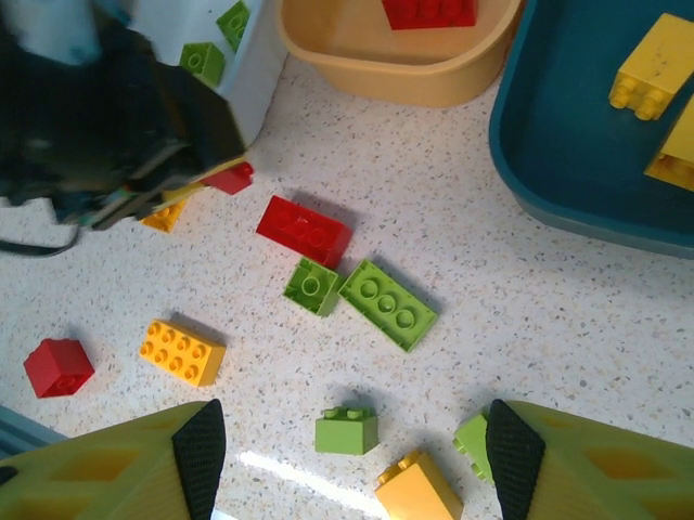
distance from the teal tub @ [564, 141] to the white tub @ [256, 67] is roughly 225 millimeters
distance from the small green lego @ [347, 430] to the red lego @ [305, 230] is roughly 137 millimeters
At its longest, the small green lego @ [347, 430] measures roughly 40 millimeters.
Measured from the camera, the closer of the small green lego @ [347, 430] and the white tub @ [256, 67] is the small green lego.
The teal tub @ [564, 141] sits 271 millimeters from the camera.
